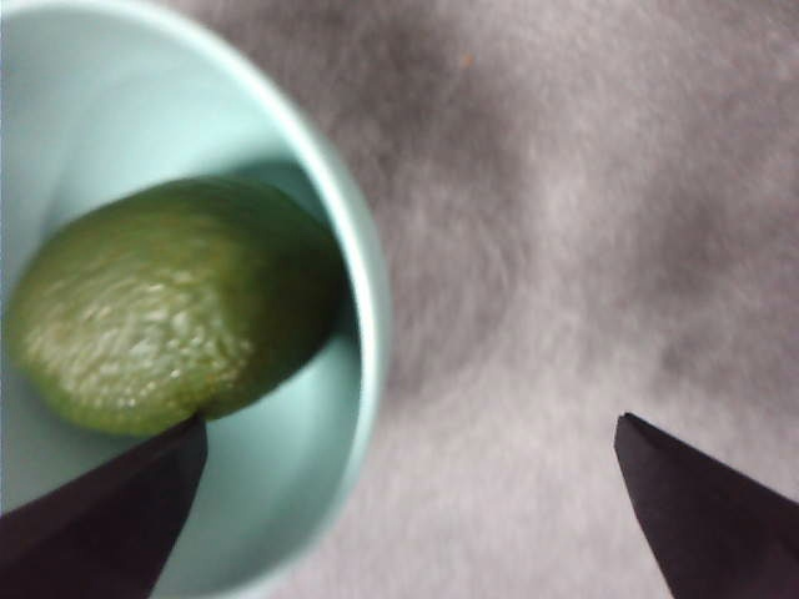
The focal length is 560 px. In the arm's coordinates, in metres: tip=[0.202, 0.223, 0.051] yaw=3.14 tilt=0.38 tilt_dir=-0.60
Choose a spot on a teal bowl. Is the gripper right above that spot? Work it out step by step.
Teal bowl: pixel (126, 99)
Going straight down, the gripper lands at: (447, 390)
Gap right in the picture: about -0.067 m
Gap up in the picture: about 0.072 m
Picture right, in the arm's axes = (cos(yaw), sin(yaw)) = (cos(3.14), sin(3.14)) = (-1.000, 0.002)
Picture up, in the arm's axes = (-sin(yaw), cos(yaw)) = (-0.002, -1.000)
Move = gap right * picture right + gap up * picture up = -0.067 * (-1.000, 0.002) + 0.072 * (-0.002, -1.000) = (0.067, -0.072) m
New position = tip + move = (0.202, 0.223) + (0.067, -0.072) = (0.269, 0.151) m
Distance to move = sqrt(0.067^2 + (-0.072)^2) = 0.098 m
Lined up (within 0.02 m)? 0.098 >= 0.02, so no
